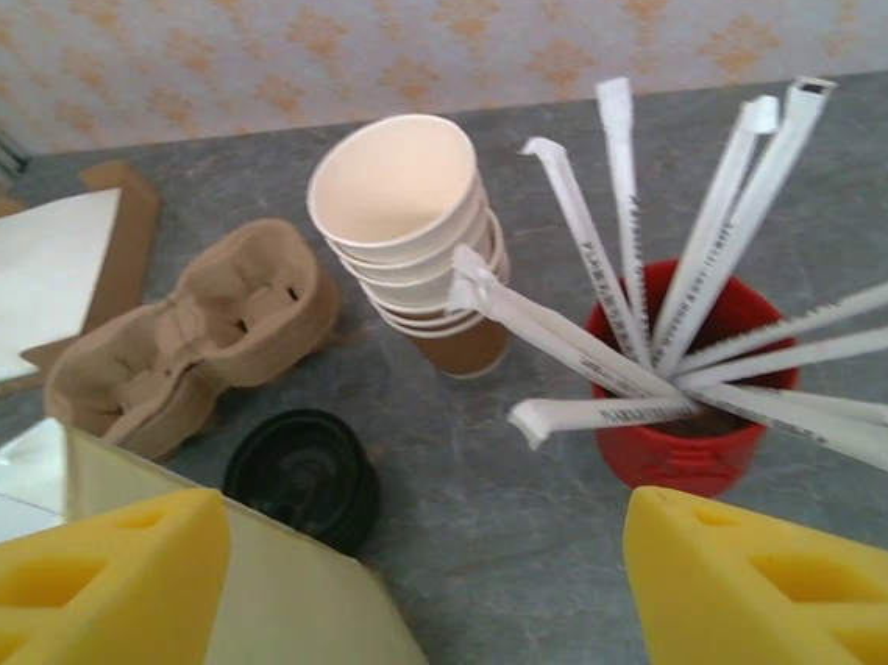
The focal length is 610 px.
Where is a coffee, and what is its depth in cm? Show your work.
Location: (305, 478)
Edge pixels: (243, 438), (380, 504)
Size in the image = sqrt((380 - 243)**2 + (504 - 438)**2) = 152 px
Physical size ~ 9.7 cm
Distance from the camera = focal length * physical size / size in the image = 610 * 9.7 / 152 = 38.9 cm
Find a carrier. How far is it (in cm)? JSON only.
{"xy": [192, 337], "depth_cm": 42.1}
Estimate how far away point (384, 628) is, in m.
0.31
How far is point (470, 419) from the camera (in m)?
0.42
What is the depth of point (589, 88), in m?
0.55
